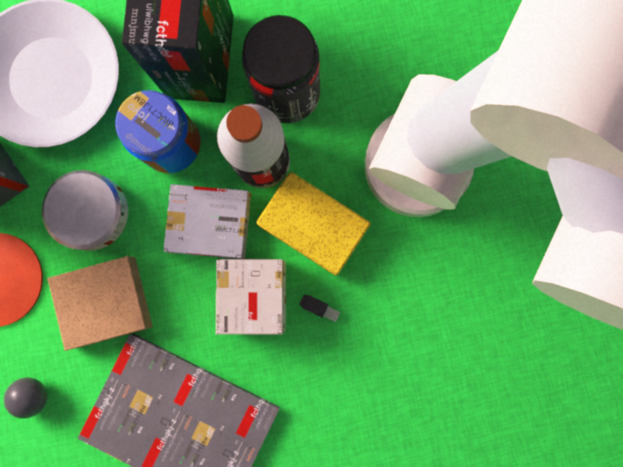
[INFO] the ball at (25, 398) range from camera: 67.8 cm
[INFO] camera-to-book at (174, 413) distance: 70.1 cm
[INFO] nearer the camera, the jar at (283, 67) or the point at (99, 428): the jar at (283, 67)
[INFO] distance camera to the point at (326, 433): 70.9 cm
